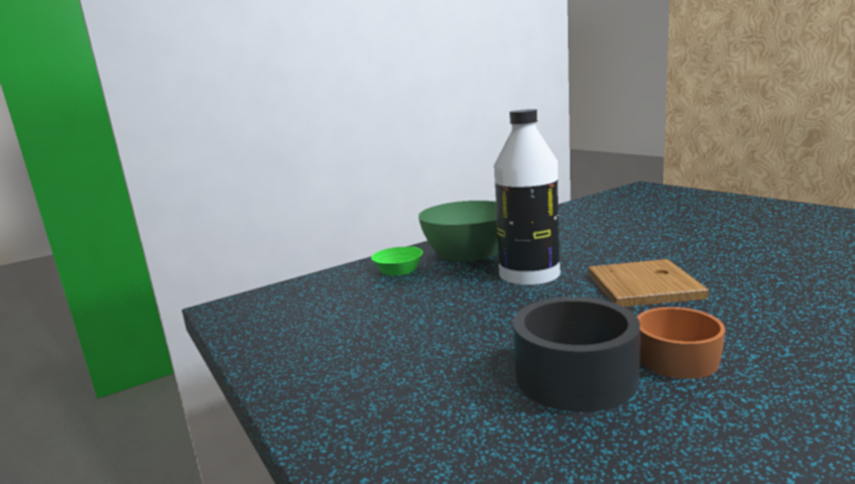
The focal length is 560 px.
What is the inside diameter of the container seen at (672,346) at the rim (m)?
0.06
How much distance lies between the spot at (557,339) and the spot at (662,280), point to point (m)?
0.18
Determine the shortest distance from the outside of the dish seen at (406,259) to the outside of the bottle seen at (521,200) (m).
0.10
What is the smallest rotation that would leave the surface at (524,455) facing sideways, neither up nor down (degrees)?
90
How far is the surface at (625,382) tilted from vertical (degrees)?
0
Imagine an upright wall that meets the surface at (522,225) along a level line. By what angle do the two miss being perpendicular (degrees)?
90
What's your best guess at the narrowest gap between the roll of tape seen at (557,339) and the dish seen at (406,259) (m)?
0.24
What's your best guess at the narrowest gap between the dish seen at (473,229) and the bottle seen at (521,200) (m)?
0.02
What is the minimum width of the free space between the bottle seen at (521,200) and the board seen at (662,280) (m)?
0.03
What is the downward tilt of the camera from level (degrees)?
17
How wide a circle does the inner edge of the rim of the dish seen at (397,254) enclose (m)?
0.06
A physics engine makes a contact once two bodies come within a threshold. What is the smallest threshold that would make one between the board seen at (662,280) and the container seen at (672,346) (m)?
0.07
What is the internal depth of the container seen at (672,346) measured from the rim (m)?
0.03
